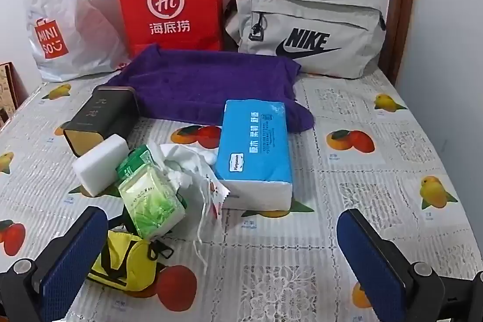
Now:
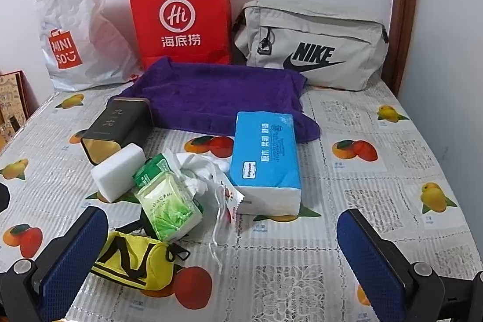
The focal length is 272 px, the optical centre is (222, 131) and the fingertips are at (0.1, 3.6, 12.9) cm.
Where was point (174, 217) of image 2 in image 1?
[155, 214]
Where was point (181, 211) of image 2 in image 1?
[163, 207]
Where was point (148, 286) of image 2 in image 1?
[128, 287]
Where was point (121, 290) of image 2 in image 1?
[103, 290]
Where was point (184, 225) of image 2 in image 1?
[166, 222]
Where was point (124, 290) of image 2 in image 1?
[105, 290]
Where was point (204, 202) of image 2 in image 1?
[189, 196]
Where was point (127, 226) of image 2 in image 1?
[109, 221]
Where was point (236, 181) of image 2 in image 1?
[222, 174]
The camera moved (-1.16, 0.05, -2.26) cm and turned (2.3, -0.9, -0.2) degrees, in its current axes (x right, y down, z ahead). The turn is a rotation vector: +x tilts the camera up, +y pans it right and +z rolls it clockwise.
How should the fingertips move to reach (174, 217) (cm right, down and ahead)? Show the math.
In image 1: (155, 214)
Lens distortion: small
Without the rotation = (155, 214) rotated by (-2.3, 0.9, 0.2) degrees = (158, 226)
Parallax in x = 158 - 174 = -16 px
Pixels from centre = 158 - 222 = -64 px
Depth = (focal length * move right - pixels from centre * move ahead) / parallax = (272 * (-1.16) - (-64) * (-2.26)) / (-16) = (-315.52 - 144.64) / (-16) = -460.16 / (-16) = 28.8 cm
Right of the camera ~ -5.4 cm
Down from the camera ~ 9.6 cm
From the fingertips = (right, down, depth) - fingertips = (-5.4, 9.6, 28.8) - (0.1, 3.6, 12.9) = (-5.5, 6.0, 15.9) cm
Between the fingers? no
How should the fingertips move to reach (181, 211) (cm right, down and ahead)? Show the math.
In image 1: (163, 207)
Lens distortion: small
Without the rotation = (163, 207) rotated by (-2.3, 0.9, 0.2) degrees = (166, 218)
Parallax in x = 166 - 181 = -15 px
Pixels from centre = 166 - 222 = -56 px
Depth = (focal length * move right - pixels from centre * move ahead) / parallax = (272 * (-1.16) - (-56) * (-2.26)) / (-15) = (-315.52 - 126.56) / (-15) = -442.08 / (-15) = 29.5 cm
Right of the camera ~ -4.7 cm
Down from the camera ~ 9.1 cm
From the fingertips = (right, down, depth) - fingertips = (-4.7, 9.1, 29.5) - (0.1, 3.6, 12.9) = (-4.8, 5.5, 16.6) cm
Between the fingers? no
